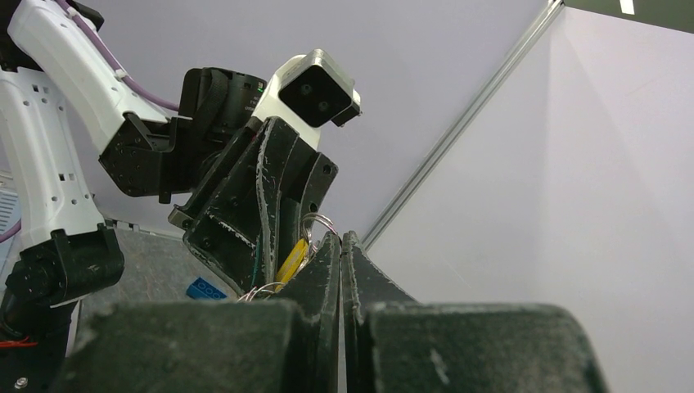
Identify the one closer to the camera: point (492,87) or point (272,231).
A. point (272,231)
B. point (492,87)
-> A
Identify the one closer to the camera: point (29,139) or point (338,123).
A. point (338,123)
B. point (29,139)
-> A
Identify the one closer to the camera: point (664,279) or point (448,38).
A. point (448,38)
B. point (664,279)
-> B
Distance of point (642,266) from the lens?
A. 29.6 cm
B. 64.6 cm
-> B
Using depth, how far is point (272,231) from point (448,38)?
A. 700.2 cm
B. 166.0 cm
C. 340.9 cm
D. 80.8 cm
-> D
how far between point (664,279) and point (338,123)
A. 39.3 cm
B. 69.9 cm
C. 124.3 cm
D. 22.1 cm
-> B
